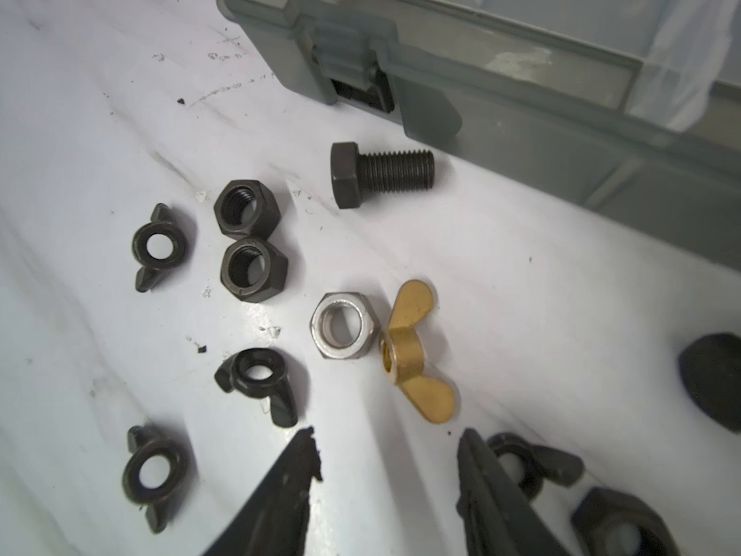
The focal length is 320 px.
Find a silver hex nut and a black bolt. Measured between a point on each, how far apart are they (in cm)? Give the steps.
Silver hex nut: at (344, 325), depth ~ 13.2 cm
Black bolt: at (382, 170), depth ~ 12.3 cm
Gap in the image plane ~ 6.0 cm
Depth gap = 13.2 - 12.3 = 0.9 cm
Distance = sqrt(gap in the image plane**2 + depth gap**2) = sqrt(6.0**2 + 0.9**2) = 6.1 cm
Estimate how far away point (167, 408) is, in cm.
14.0
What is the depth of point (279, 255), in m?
0.132
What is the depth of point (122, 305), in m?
0.154
